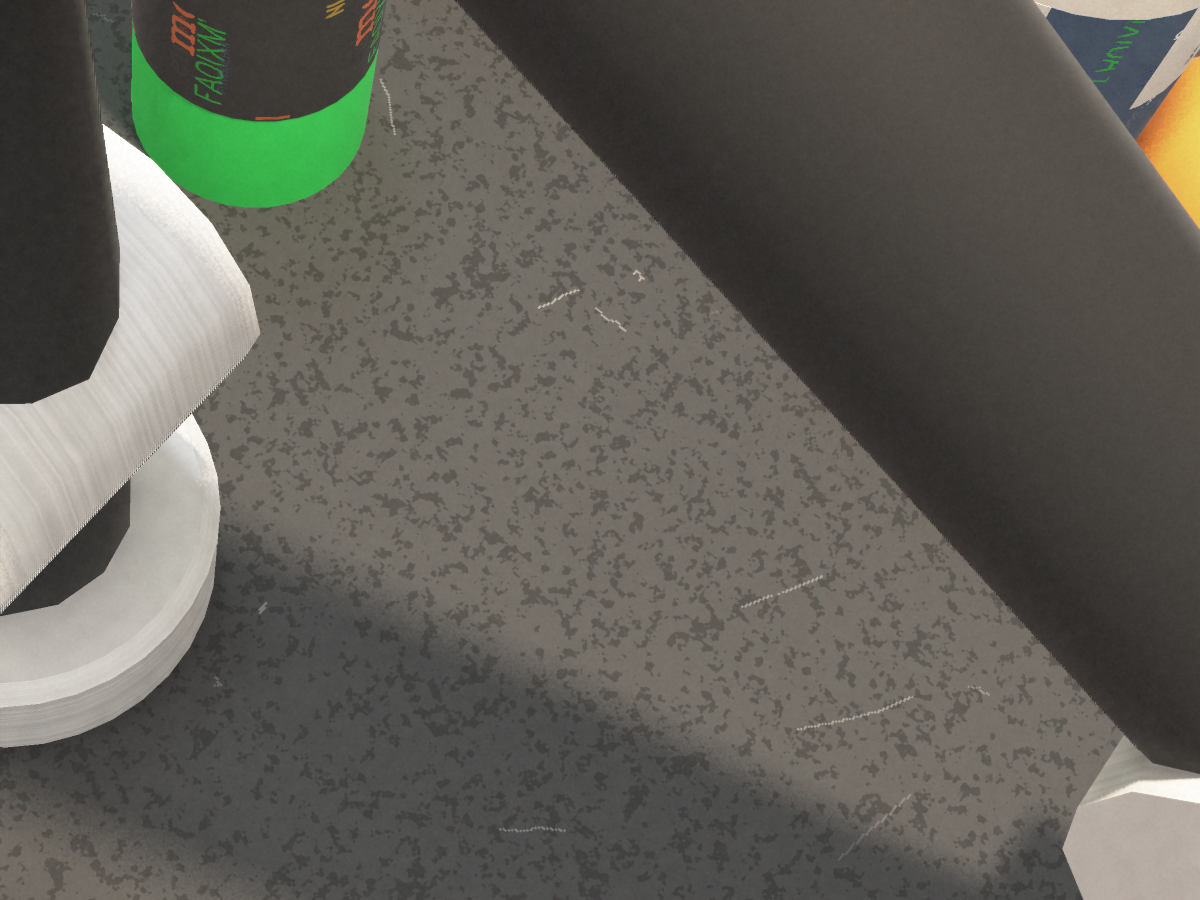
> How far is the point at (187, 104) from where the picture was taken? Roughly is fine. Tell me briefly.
Looks like 567 mm.
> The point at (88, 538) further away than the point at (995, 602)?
no
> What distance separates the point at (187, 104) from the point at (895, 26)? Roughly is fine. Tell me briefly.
About 325 mm apart.
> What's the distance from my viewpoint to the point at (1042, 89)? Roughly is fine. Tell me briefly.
That's 289 mm.
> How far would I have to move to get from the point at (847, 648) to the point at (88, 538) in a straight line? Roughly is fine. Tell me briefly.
Around 189 mm.
